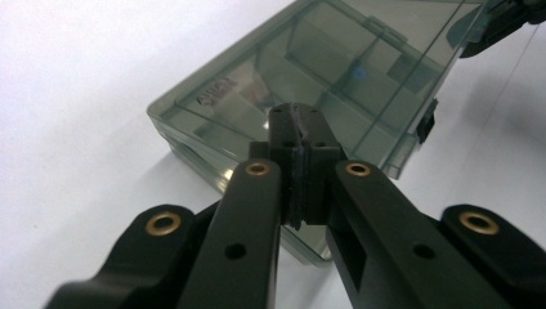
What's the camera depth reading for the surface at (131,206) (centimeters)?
18
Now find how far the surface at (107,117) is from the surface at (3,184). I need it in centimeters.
7
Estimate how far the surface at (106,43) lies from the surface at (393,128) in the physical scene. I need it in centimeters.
25
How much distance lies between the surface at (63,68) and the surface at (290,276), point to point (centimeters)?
23
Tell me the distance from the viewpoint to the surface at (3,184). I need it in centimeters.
18
